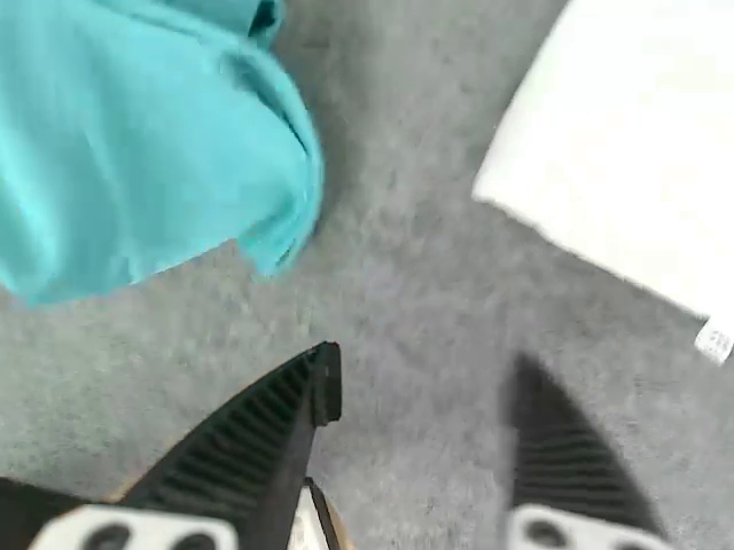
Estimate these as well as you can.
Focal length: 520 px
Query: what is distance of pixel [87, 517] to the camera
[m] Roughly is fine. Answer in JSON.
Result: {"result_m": 0.07}
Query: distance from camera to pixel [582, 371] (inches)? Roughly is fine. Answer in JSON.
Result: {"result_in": 10}
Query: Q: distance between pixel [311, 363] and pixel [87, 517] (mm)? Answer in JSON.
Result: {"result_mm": 60}
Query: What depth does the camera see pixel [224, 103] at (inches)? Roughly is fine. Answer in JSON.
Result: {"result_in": 7}
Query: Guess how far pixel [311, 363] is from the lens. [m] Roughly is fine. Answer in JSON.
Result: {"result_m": 0.12}
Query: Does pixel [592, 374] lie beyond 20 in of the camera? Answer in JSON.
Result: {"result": false}
